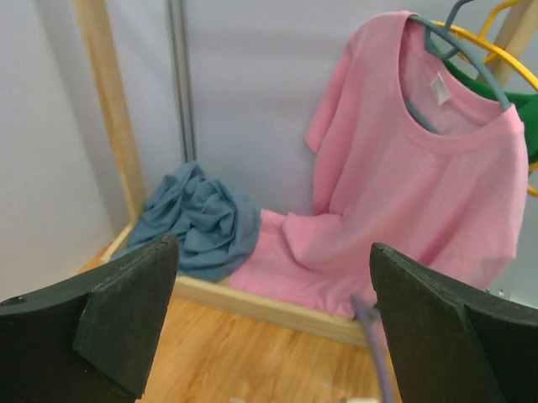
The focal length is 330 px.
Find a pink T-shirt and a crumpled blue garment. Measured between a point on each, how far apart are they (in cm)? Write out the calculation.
Pink T-shirt: pixel (404, 176), depth ≈ 42.6 cm
Crumpled blue garment: pixel (202, 222), depth ≈ 66.7 cm
Offset across the image ≈ 32.4 cm
Depth offset = 66.7 - 42.6 = 24.1 cm
Total distance = √(offset across the image² + depth offset²) = √(32.4² + 24.1²) = 40.4 cm
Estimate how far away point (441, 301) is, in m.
0.08
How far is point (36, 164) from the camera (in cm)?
50.8
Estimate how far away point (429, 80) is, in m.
0.39
